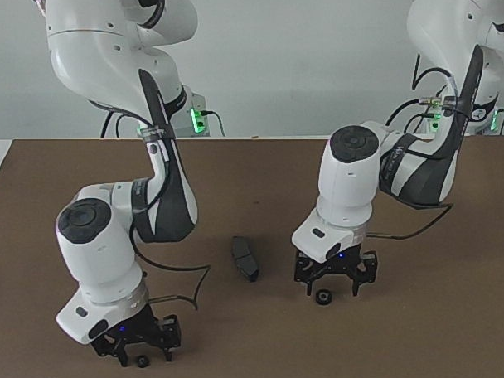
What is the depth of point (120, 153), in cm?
120.5
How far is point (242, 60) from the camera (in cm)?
177.8
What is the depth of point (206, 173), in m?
1.173
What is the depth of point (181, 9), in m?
1.097
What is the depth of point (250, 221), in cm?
109.9
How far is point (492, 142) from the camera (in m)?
1.242
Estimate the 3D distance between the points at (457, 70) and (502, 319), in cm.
48.0
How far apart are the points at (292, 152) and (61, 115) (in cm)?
119.6
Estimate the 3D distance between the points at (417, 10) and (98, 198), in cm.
53.8
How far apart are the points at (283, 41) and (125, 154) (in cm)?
77.7
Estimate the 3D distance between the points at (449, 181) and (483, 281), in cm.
33.6
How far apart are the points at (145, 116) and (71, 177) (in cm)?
52.5
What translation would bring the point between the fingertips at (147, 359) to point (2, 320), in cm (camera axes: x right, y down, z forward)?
-28.0, -6.4, 3.6
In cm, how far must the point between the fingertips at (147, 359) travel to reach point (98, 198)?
35.2
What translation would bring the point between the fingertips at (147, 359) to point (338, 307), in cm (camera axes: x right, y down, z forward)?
34.4, -8.4, 6.9
